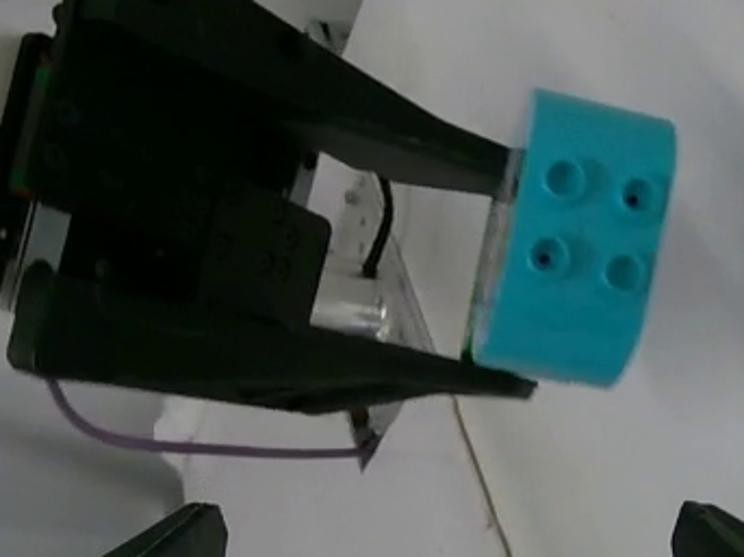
The held cyan-blue lego at 578,237, length end to end (cm)? Leave out the unit. -> 6.1
width of the held cyan-blue lego at 578,237 (cm)? Leave out the unit. -> 3.2
